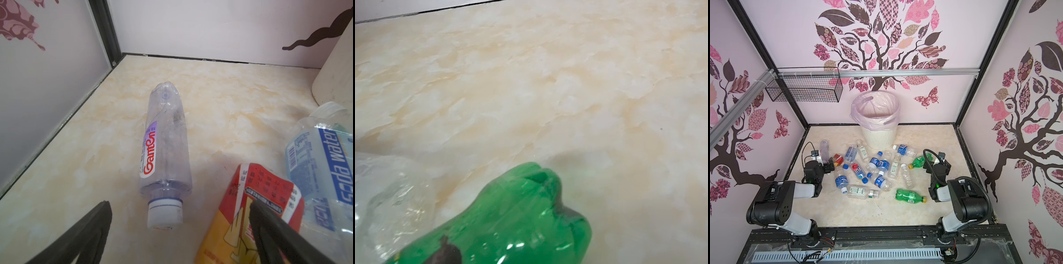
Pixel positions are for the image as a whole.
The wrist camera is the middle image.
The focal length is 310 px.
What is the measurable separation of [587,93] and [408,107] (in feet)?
0.519

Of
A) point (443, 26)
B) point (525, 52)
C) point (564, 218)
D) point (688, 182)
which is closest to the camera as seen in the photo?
point (564, 218)

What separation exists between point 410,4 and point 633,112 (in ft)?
1.188

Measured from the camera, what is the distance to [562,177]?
230mm

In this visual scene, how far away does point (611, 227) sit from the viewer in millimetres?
199

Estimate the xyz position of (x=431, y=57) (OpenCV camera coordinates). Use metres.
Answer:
(-0.100, -0.076, 0.360)

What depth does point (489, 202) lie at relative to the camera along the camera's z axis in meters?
0.173

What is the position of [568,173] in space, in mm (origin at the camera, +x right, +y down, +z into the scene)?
(28, 27, 231)

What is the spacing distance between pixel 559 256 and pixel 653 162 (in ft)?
0.329

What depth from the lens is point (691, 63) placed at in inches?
10.69

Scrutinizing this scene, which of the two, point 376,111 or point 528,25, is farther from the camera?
point 528,25

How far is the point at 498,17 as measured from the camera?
0.394 m

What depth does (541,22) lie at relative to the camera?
1.209 feet

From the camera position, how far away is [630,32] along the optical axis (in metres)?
0.323

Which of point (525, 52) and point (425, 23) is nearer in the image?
point (525, 52)

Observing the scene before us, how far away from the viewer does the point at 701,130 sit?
0.223m

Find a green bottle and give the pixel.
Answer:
(513, 238)
